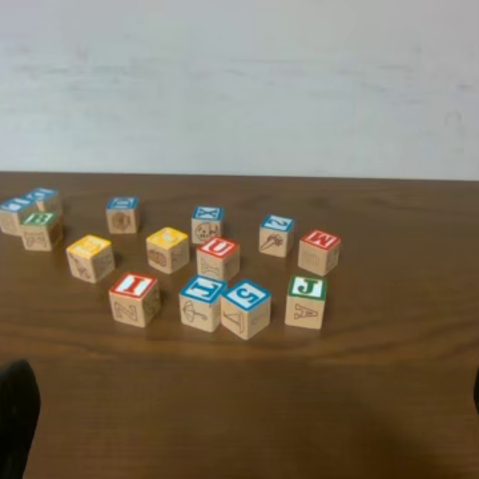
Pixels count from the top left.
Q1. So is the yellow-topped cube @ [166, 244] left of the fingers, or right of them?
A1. Left.

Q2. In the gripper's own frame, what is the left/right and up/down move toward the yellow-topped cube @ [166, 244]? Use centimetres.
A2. Left 7.7 centimetres, down 10.0 centimetres.

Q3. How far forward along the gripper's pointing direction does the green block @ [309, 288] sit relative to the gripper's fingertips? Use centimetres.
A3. 22.6 centimetres.

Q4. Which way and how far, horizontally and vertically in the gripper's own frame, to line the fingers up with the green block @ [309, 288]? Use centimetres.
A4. Right 4.8 centimetres, down 10.9 centimetres.

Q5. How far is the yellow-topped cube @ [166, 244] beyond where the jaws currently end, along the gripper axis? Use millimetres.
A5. 289 millimetres.

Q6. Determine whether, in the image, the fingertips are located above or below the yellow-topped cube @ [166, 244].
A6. Below.

